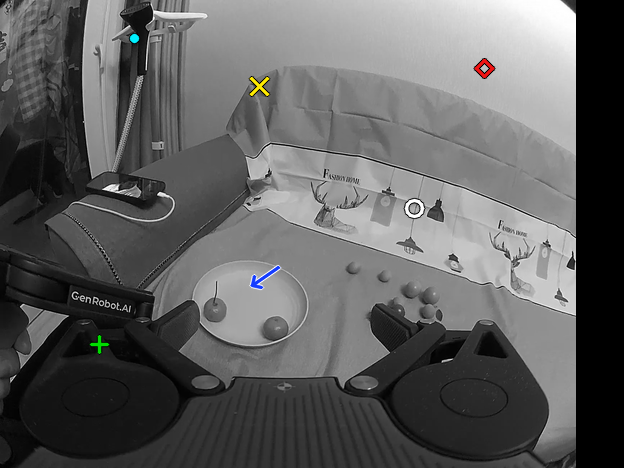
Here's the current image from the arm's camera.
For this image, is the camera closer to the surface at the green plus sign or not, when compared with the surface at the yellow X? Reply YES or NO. YES
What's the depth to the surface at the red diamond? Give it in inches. around 23.0 inches
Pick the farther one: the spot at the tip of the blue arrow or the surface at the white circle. the surface at the white circle
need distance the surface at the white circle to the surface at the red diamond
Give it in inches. around 23.4 inches
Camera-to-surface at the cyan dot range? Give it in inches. around 24.6 inches
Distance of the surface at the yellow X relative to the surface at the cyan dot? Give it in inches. around 20.0 inches
